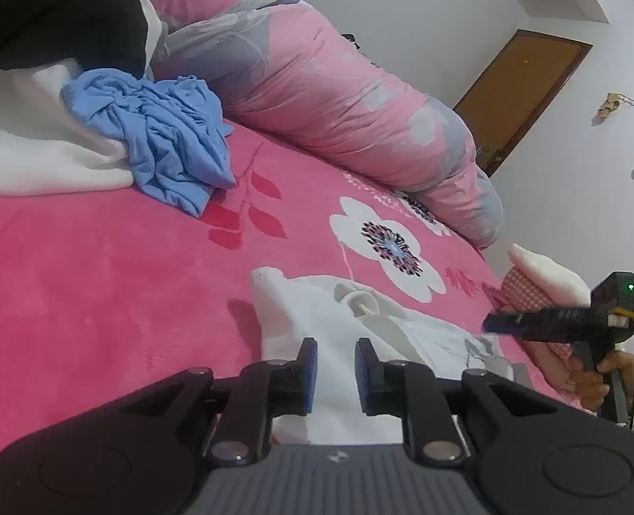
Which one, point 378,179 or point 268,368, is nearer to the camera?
point 268,368

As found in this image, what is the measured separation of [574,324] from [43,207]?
0.459m

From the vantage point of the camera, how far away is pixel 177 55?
43.3 centimetres

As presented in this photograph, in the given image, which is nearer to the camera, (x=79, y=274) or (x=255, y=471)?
(x=255, y=471)

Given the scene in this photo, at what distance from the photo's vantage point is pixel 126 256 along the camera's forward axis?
0.204 metres

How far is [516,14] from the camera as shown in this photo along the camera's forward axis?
2.060 metres

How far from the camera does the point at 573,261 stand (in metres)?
1.389

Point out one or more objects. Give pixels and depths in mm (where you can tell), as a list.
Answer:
- pink flowered bedspread [93, 279]: 173 mm
- brown door [521, 92]: 1966 mm
- crumpled blue garment [175, 136]: 286 mm
- white garment [334, 317]

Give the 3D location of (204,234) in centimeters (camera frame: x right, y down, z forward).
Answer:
(-9.2, -1.9, 28.4)

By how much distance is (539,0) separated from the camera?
1951 millimetres

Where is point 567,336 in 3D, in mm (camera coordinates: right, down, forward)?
(258, 82, 298)

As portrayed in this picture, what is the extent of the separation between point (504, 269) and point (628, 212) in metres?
0.744

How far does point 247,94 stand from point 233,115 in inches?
1.85

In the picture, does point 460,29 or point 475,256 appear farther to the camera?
point 460,29

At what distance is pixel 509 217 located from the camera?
182.4 cm

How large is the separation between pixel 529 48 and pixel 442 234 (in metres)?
2.242

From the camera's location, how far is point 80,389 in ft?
0.403

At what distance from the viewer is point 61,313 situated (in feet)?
0.470
